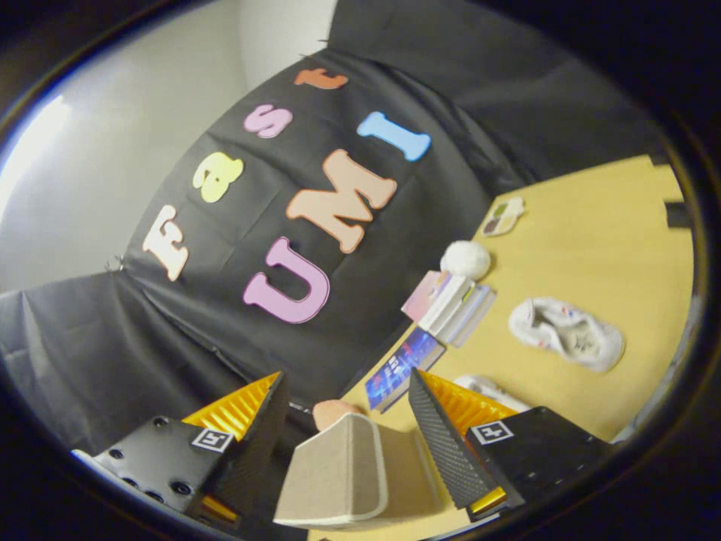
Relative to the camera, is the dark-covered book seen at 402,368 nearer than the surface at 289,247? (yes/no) yes
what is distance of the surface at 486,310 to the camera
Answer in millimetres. 527 millimetres
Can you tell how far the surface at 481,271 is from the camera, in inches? 23.2 inches
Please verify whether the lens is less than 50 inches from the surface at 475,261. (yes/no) yes
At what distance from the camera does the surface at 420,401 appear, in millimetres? 116 millimetres
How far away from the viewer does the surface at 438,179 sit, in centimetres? 90.8 centimetres
